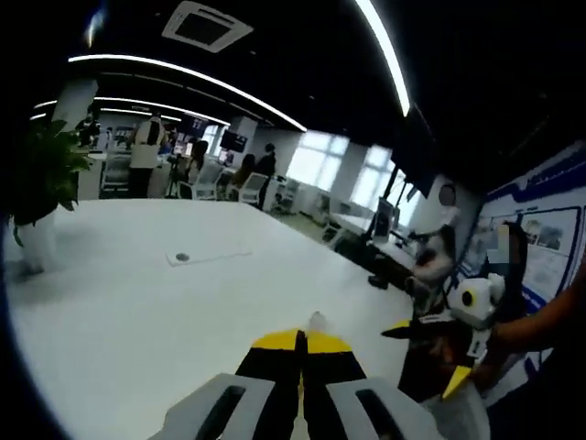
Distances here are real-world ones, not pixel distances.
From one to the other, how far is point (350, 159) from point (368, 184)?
30.93 inches

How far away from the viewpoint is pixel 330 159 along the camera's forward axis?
15.041 feet

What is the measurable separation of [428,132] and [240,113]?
5.829 meters

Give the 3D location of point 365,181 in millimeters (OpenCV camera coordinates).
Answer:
(1446, -1304, 4163)

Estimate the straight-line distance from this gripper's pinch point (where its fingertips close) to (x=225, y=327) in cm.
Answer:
26.6

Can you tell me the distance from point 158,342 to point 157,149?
8.288 feet

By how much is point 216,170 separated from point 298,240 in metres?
2.088

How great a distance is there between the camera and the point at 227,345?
0.281m

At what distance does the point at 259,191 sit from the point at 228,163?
3.178ft

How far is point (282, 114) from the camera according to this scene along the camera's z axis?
3.802m

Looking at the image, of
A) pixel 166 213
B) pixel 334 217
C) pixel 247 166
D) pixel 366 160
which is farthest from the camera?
pixel 366 160

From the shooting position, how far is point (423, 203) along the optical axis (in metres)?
3.426

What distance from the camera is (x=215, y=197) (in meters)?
2.611

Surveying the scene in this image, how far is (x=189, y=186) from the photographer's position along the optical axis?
6.842ft

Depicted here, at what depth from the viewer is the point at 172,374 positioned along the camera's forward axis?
0.179 meters

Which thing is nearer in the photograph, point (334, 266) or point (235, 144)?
point (334, 266)

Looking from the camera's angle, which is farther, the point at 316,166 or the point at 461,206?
the point at 316,166

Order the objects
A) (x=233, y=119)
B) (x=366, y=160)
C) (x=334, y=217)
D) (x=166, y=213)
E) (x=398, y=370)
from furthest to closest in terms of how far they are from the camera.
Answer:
1. (x=233, y=119)
2. (x=366, y=160)
3. (x=334, y=217)
4. (x=166, y=213)
5. (x=398, y=370)

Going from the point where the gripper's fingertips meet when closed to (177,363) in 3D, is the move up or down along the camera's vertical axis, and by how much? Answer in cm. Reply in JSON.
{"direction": "down", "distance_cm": 13.9}

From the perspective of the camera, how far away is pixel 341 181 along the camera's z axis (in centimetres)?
446.0

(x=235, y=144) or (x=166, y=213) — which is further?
(x=235, y=144)

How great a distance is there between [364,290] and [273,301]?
1.214 feet

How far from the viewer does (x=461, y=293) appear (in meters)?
0.210

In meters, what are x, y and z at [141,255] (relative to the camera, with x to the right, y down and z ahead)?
(-0.421, 0.045, 0.375)

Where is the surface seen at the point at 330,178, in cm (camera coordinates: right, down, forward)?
(69.2, -146.2, 458.3)

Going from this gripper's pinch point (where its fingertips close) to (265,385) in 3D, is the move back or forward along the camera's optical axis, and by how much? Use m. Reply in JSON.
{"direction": "back", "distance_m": 0.072}

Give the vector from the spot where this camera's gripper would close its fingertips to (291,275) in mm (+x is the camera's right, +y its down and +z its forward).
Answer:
(-32, 66, 472)
